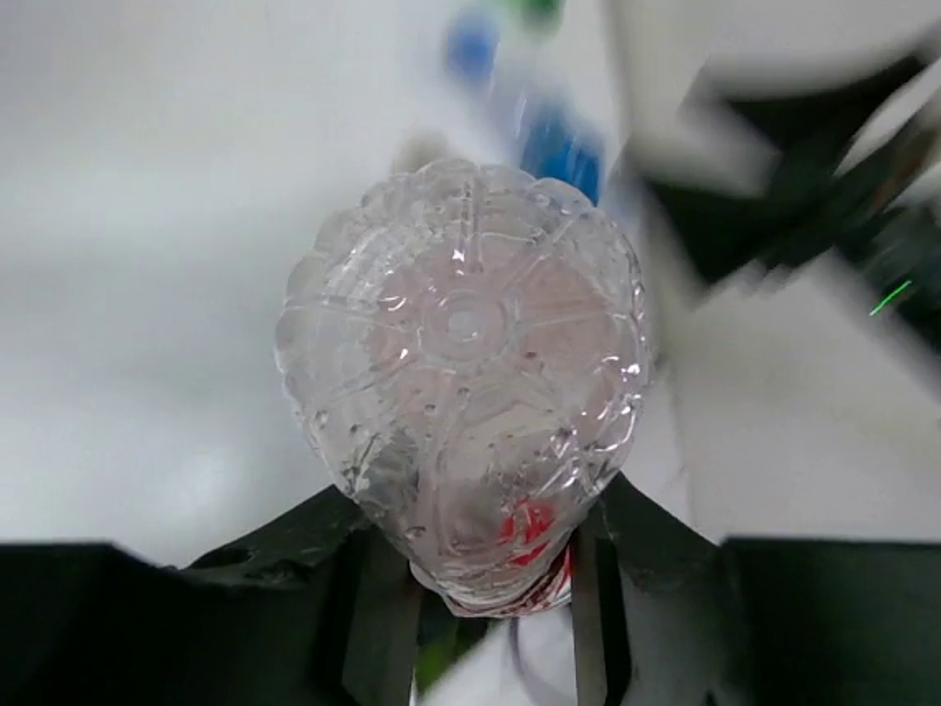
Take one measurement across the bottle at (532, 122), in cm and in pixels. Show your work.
Real size ≈ 16.5 cm
Edges: (448, 35), (599, 193)
Size in the image = √((599 − 448)² + (193 − 35)²) = 219 px
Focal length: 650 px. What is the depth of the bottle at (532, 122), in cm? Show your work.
Depth = focal length × real size / size in the image = 650 × 16.5 / 219 = 49.0 cm
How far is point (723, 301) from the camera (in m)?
0.64
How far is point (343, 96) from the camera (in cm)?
40.2
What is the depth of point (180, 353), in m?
0.34
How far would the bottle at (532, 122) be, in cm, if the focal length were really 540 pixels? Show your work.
Depth = focal length × real size / size in the image = 540 × 16.5 / 219 = 40.7 cm
